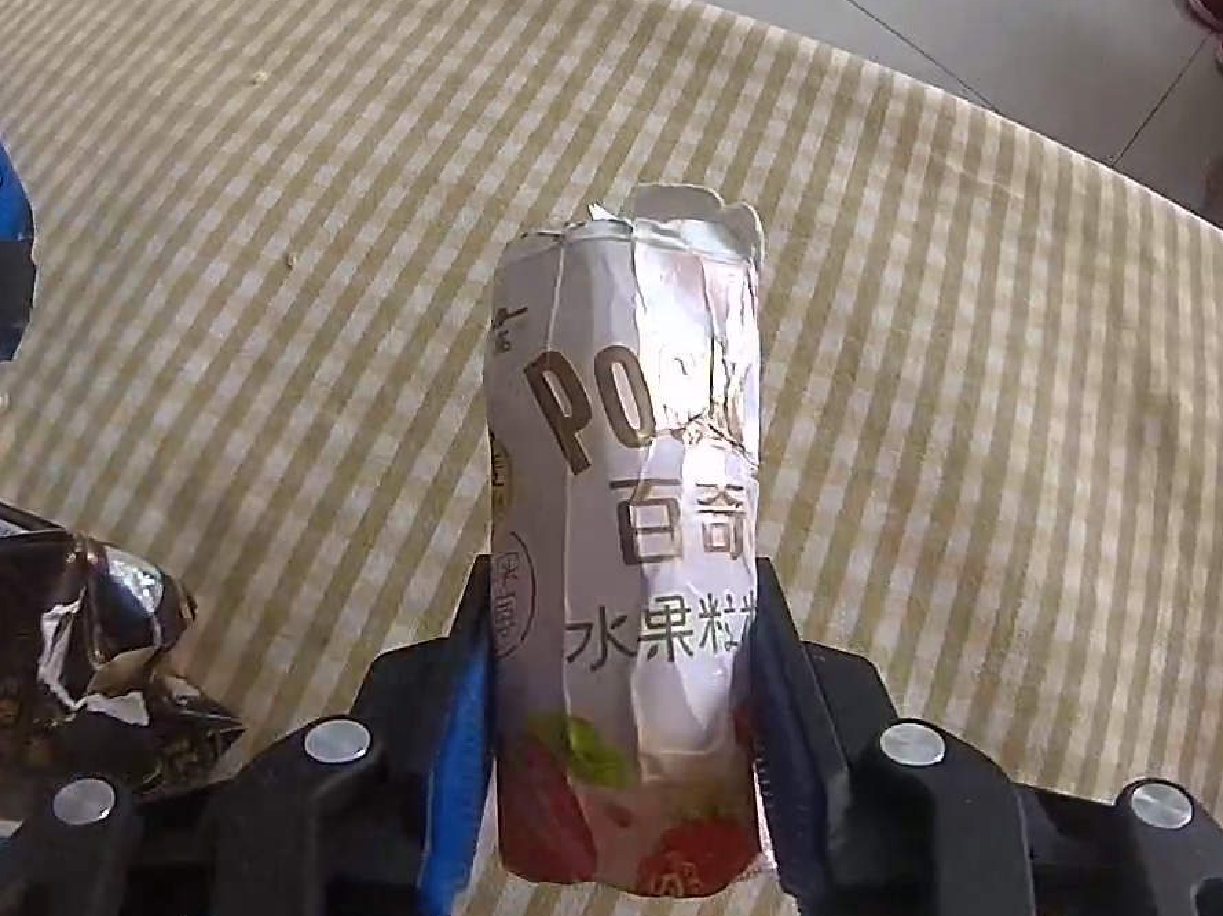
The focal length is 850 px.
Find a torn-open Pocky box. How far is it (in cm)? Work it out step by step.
Pixel: (628, 329)
Endpoints: (491, 539), (754, 541)
Apparent size = √((754 - 491)² + (541 - 539)²) = 263 px
Actual size ≈ 3.3 cm
Depth = focal length × actual size / apparent size = 850 × 3.3 / 263 = 10.7 cm
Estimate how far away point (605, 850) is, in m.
0.091
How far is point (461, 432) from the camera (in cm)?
17.7
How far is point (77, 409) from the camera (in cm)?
17.1
